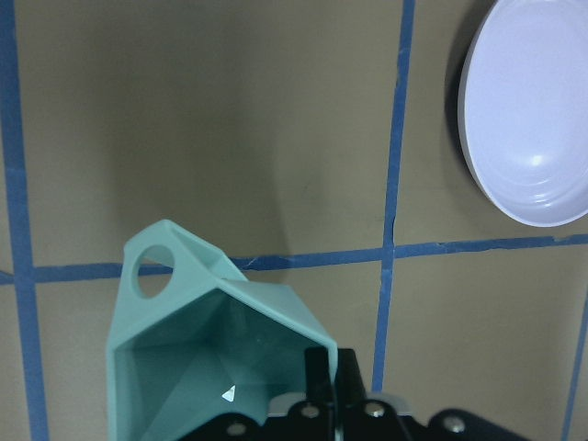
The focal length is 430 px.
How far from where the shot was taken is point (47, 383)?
10.14 inches

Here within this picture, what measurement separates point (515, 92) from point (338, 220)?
0.176m

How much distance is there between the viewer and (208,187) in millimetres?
269

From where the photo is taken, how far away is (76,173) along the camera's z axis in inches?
9.46

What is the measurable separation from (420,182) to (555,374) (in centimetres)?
27.1

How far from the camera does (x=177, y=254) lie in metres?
0.178

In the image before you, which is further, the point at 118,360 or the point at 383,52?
the point at 383,52

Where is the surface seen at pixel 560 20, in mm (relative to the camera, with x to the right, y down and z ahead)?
(210, -160, 336)

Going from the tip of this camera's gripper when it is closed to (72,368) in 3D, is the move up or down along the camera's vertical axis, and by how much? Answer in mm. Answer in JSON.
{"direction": "down", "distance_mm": 33}

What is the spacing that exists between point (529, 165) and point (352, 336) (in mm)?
204

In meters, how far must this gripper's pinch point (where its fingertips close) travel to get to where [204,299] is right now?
0.057

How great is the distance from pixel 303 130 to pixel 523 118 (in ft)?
0.616

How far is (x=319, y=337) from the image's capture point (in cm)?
15.8

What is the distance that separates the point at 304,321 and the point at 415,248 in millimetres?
188

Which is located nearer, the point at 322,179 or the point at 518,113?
the point at 322,179

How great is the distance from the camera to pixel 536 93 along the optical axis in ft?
1.123

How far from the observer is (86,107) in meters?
0.236

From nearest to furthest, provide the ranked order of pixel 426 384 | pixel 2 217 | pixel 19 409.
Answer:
pixel 2 217
pixel 19 409
pixel 426 384

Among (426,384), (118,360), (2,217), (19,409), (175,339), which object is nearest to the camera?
(118,360)

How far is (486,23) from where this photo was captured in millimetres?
288

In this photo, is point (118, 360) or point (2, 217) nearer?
point (118, 360)

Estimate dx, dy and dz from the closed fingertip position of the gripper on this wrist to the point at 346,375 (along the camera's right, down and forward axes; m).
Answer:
(0.004, -0.009, -0.024)

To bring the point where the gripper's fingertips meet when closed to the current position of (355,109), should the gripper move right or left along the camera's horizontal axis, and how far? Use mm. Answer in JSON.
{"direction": "right", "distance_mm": 28}

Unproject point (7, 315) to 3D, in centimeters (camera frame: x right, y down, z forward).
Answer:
(-16.5, 5.3, 24.2)

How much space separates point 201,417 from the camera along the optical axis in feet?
0.628

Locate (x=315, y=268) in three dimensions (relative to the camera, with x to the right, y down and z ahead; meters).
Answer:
(0.014, 0.034, 0.308)

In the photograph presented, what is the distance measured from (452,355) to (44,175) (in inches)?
13.38
